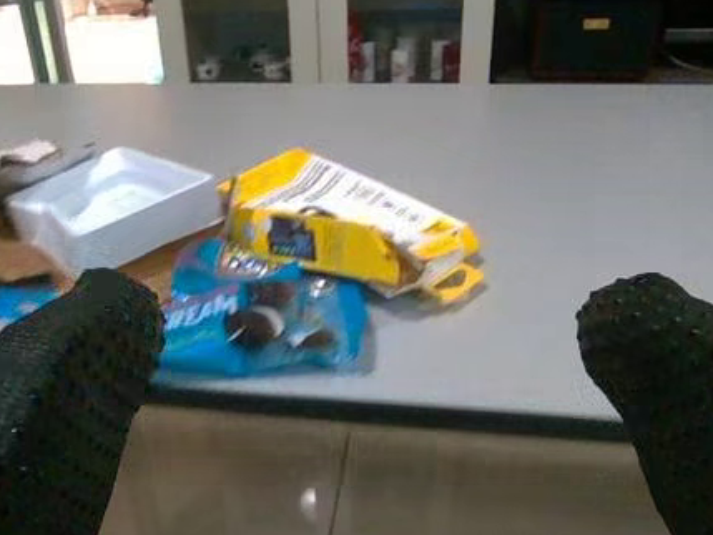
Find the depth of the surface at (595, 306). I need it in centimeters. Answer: The z-distance from the camera to the surface at (595, 306) is 10.0 centimetres.
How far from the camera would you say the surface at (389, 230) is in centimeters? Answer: Judging by eye, the surface at (389, 230) is 39.3 centimetres from the camera.
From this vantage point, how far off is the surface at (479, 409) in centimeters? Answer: From the viewpoint of this photo, the surface at (479, 409) is 29.6 centimetres away.
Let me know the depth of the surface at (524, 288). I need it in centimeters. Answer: The camera sees the surface at (524, 288) at a depth of 36.6 centimetres.
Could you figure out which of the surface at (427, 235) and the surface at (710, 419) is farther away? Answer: In terms of distance to the camera, between the surface at (427, 235) and the surface at (710, 419) the larger belongs to the surface at (427, 235).
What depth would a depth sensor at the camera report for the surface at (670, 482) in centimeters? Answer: Along the camera's viewing axis, the surface at (670, 482) is 8.5 centimetres out.
